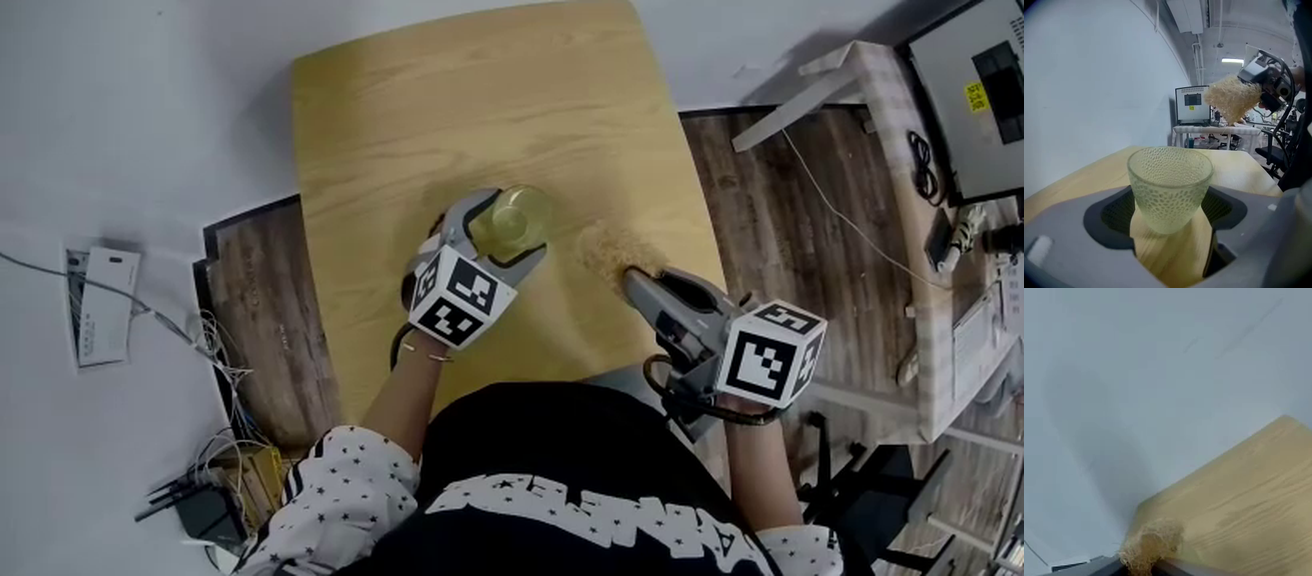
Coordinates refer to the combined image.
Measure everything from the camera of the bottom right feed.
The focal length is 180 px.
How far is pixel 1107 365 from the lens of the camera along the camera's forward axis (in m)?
0.497

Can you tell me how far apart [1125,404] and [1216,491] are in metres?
0.352

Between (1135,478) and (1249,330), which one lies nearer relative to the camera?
(1249,330)

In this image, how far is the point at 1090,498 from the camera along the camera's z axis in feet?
2.213

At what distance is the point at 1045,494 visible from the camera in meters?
0.709

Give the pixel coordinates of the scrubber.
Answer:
(1145, 556)

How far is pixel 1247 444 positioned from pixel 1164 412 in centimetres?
25.0

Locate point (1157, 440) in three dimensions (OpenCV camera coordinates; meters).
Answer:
(-0.033, 0.025, 0.558)

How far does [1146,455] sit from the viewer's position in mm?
580

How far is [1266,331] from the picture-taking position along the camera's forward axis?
0.419 metres

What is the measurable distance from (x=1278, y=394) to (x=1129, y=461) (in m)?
0.497

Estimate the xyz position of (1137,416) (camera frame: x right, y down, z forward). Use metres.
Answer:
(-0.092, -0.048, 0.540)

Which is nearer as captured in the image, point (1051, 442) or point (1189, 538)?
point (1189, 538)

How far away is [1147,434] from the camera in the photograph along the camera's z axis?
1.823 ft

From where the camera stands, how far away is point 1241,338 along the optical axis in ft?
1.428

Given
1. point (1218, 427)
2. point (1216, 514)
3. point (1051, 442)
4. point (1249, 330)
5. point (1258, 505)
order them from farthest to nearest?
point (1051, 442)
point (1218, 427)
point (1249, 330)
point (1216, 514)
point (1258, 505)

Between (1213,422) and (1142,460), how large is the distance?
25.6cm

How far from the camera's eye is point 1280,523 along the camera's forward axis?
0.776 feet
